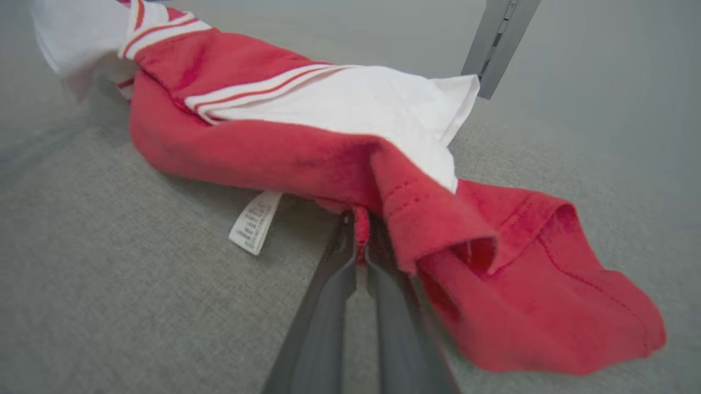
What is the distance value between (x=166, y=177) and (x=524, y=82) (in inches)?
23.07

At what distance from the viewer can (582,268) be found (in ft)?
0.442

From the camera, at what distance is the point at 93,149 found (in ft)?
0.574

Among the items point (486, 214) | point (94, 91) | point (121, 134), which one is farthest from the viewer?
point (94, 91)

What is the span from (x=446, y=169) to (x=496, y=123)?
147mm

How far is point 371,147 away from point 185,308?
10.7cm

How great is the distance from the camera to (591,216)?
171 mm

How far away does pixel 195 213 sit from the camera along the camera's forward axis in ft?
0.484

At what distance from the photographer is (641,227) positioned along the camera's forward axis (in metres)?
0.171

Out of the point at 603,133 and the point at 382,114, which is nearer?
the point at 382,114

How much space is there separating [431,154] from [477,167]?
0.074 metres

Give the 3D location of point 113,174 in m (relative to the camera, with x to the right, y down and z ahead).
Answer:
(-0.145, -0.014, 0.162)

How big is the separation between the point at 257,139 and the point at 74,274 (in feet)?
0.369

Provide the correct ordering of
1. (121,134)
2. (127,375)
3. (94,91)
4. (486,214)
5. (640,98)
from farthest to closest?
1. (640,98)
2. (94,91)
3. (121,134)
4. (486,214)
5. (127,375)

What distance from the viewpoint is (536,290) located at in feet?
0.393

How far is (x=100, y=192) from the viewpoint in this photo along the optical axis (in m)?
0.153

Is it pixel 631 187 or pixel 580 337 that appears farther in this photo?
pixel 631 187

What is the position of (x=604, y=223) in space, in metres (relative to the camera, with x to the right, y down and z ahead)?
(0.166, 0.018, 0.169)

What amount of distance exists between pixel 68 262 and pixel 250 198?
93 mm

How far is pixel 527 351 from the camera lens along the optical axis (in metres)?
0.102

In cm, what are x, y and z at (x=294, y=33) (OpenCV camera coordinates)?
(-7.1, -21.2, 34.7)

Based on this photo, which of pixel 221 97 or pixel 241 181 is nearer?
pixel 241 181

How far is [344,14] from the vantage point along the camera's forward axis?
596 millimetres
